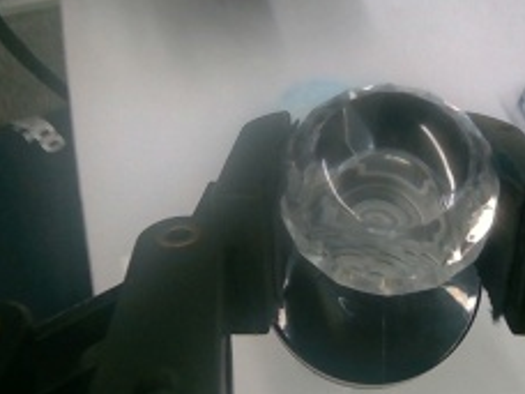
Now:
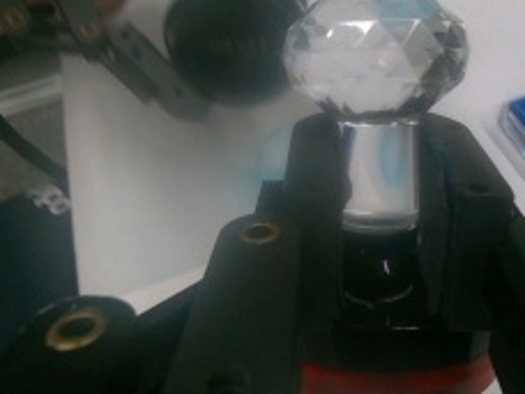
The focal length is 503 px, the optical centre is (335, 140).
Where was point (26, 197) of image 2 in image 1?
[13, 129]
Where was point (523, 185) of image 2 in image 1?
out of view
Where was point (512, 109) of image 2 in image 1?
out of view
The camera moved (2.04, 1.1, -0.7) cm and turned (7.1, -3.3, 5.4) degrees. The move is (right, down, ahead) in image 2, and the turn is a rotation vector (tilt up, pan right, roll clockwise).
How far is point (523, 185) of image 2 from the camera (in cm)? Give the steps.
Match in image 1: out of view, so can't triangulate
Depth ≈ 21.5 cm
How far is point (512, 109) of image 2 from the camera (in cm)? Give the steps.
Match in image 1: out of view, so can't triangulate
Depth ≈ 22.2 cm
